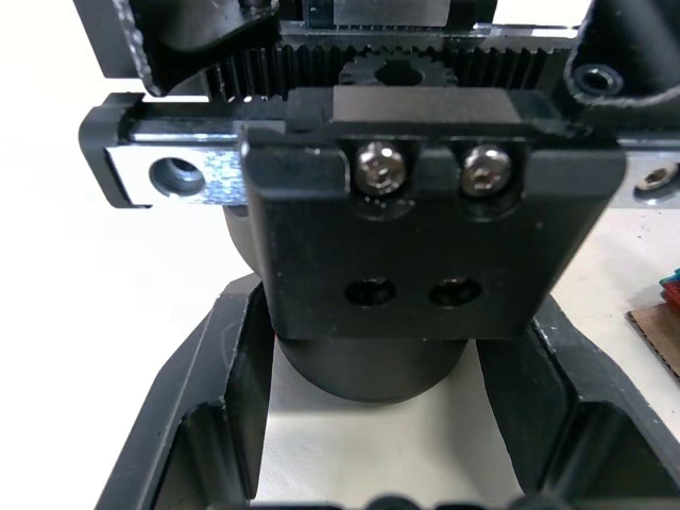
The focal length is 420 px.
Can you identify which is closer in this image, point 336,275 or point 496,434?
point 336,275

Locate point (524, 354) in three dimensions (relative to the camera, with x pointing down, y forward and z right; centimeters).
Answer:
(1.7, 6.8, 3.0)

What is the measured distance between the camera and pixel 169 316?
0.100 meters

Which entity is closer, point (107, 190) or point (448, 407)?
point (107, 190)

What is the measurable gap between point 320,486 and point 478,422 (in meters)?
0.035

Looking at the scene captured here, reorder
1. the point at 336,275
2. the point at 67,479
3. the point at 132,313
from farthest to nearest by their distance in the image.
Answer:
the point at 132,313 → the point at 67,479 → the point at 336,275

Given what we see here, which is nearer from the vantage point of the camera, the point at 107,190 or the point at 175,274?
the point at 107,190

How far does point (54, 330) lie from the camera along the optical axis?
0.098 metres

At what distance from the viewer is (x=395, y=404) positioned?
0.291 ft

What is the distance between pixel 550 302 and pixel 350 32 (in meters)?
0.054

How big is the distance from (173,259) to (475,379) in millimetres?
81

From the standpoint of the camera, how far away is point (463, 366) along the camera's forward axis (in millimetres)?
94

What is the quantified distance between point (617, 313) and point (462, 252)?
0.248 feet

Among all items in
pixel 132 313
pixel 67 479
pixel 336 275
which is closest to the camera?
pixel 336 275

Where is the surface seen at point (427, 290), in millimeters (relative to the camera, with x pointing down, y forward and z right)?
(5, 54, 11)

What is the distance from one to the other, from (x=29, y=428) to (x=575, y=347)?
0.337 feet

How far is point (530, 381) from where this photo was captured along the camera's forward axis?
66 mm

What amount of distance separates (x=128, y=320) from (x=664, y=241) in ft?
0.476

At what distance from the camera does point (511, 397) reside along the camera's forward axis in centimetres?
7.2

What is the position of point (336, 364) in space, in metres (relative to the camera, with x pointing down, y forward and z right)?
(0.021, 0.079, -0.001)

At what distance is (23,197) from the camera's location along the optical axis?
0.420 feet

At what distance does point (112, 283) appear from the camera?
4.19 inches

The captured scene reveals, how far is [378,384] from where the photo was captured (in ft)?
0.272
